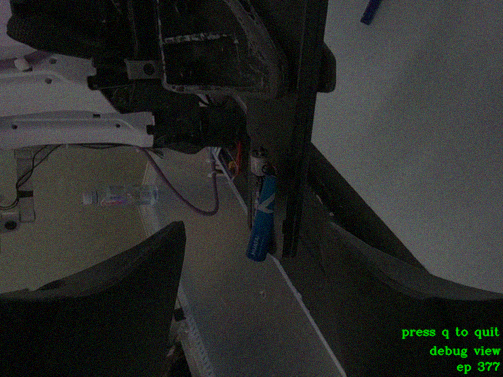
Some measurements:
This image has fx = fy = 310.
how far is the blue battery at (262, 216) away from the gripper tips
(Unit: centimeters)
0.9 cm
